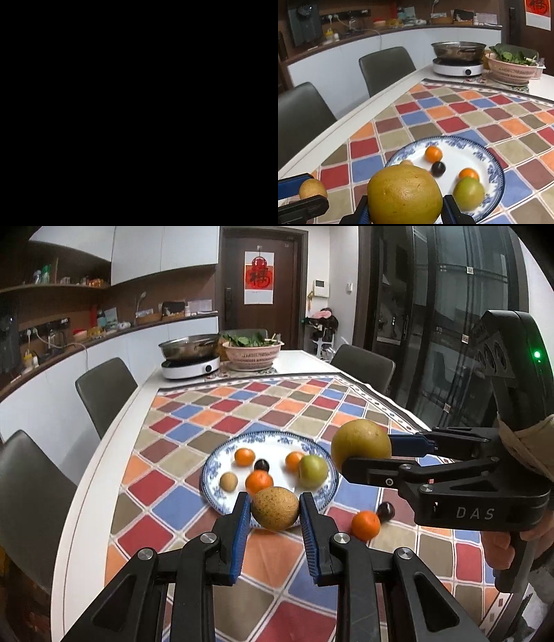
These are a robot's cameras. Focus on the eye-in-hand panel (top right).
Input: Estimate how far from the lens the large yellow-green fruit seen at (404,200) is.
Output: 8.7 centimetres
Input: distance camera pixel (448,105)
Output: 55.9 centimetres
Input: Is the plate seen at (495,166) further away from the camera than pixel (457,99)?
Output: no
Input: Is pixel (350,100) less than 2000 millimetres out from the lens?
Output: yes
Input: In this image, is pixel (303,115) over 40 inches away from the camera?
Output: no
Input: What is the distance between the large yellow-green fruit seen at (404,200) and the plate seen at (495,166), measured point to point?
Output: 26.3 centimetres
